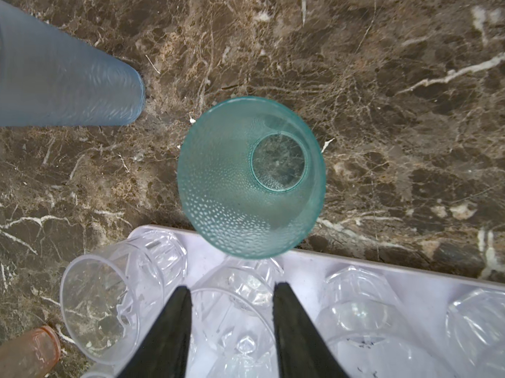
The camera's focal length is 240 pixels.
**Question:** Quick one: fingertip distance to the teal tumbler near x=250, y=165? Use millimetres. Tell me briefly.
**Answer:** 153 mm away.

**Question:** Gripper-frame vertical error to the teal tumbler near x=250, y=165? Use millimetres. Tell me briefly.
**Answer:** It's 26 mm down in the gripper's frame.

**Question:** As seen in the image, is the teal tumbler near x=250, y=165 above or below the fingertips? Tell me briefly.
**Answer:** In the image, the teal tumbler near x=250, y=165 is above the fingertips.

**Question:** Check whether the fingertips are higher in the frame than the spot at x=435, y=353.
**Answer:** Yes.

